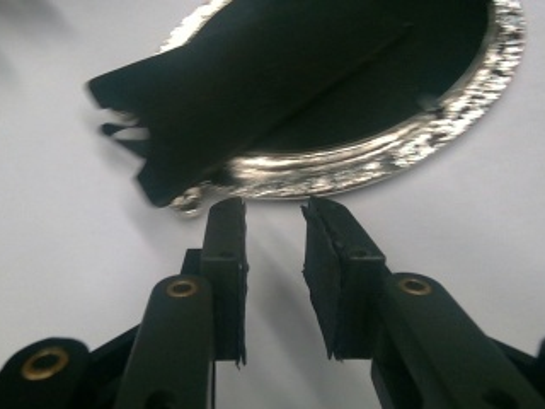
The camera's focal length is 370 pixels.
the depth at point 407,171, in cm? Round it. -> about 14 cm
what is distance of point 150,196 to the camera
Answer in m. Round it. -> about 0.13 m
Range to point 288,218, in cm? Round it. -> about 14 cm
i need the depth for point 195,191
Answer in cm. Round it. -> about 14 cm
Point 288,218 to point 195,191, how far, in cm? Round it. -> about 4 cm
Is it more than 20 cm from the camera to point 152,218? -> nope
